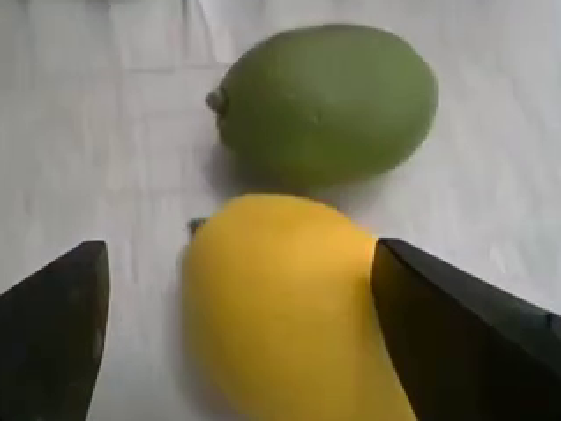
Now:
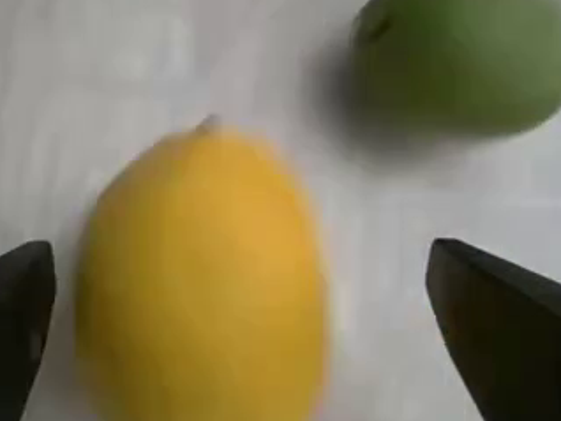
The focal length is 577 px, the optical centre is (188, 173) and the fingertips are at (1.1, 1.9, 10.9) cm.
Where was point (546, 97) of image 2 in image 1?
[402, 124]
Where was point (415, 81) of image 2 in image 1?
[274, 140]
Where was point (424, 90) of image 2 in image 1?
[285, 146]
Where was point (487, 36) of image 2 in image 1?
[319, 84]
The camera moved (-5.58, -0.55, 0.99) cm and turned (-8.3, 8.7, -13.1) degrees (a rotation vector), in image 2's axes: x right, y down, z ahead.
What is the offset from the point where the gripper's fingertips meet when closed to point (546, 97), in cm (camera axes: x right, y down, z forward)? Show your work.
Same point in image 1: (402, 124)
Lens distortion: small
With the camera's turn undone = (402, 124) rotated by (8.3, -8.7, 13.1) degrees = (325, 82)
Shift in x = 325 − 546 = -221 px
Pixels from centre = 325 − 188 = 137 px
Depth = (focal length × move right − pixels from centre × move ahead) ÷ shift = (577 × (-5.58) − 137 × 0.99) ÷ (-221) = (-3219.66 − 135.63) ÷ (-221) = -3355.29 ÷ (-221) = 15.2 cm
Right of the camera = (x − centre x) × depth ÷ focal length = (546 − 188) × 15.2 ÷ 577 = 9.4 cm
Down from the camera = (y − centre y) × depth ÷ focal length = (97 − 173) × 15.2 ÷ 577 = -2.0 cm
Offset = (right, down, depth) − fingertips = (9.4, -2.0, 15.2) − (1.1, 1.9, 10.9) = (8.3, -3.9, 4.3) cm
Between the fingers? no
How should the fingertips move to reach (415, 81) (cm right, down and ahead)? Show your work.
Same point in image 1: (274, 140)
Lens distortion: small
With the camera's turn undone = (274, 140) rotated by (8.3, -8.7, 13.1) degrees = (202, 67)
Shift in x = 202 − 415 = -213 px
Pixels from centre = 202 − 188 = 14 px
Depth = (focal length × move right − pixels from centre × move ahead) ÷ shift = (577 × (-5.58) − 14 × 0.99) ÷ (-213) = (-3219.66 − 13.86) ÷ (-213) = -3233.52 ÷ (-213) = 15.2 cm
Right of the camera = (x − centre x) × depth ÷ focal length = (415 − 188) × 15.2 ÷ 577 = 6.0 cm
Down from the camera = (y − centre y) × depth ÷ focal length = (81 − 173) × 15.2 ÷ 577 = -2.4 cm
Offset = (right, down, depth) − fingertips = (6.0, -2.4, 15.2) − (1.1, 1.9, 10.9) = (4.9, -4.3, 4.3) cm
Between the fingers? no
